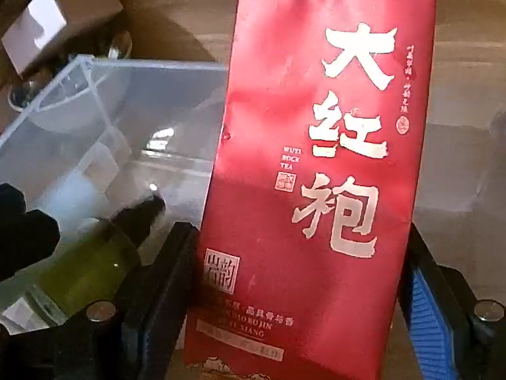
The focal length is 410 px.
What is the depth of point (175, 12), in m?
0.296
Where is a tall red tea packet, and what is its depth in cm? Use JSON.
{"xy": [311, 199], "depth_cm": 9.8}
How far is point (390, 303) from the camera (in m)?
0.088
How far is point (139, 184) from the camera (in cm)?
25.3
